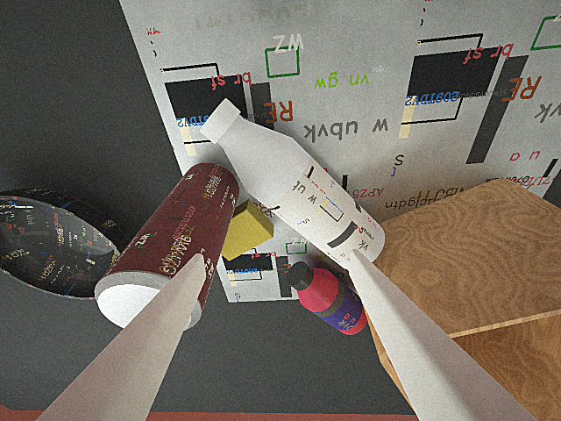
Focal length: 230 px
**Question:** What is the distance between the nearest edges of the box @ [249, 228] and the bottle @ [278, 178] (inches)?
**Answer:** 1

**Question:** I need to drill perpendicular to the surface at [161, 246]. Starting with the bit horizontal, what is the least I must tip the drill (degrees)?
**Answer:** 0

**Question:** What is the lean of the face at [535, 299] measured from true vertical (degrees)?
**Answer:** 0

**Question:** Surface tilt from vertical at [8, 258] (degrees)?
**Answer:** 12

